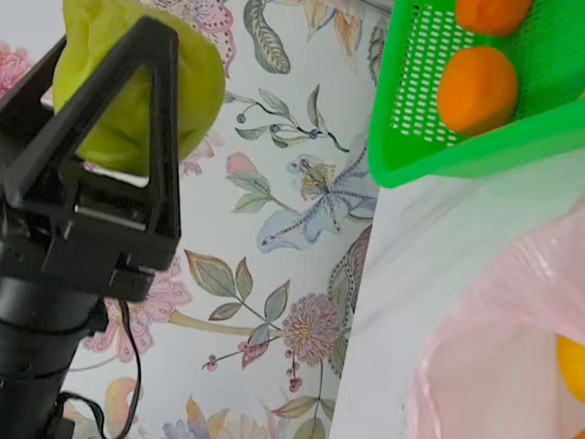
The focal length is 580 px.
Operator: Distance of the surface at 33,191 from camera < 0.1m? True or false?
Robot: False
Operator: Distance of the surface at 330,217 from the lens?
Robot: Roughly 0.808m.
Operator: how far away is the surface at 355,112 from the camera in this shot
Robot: Its depth is about 0.829m.
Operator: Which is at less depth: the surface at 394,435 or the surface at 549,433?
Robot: The surface at 549,433.
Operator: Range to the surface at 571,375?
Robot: Close to 0.318m.
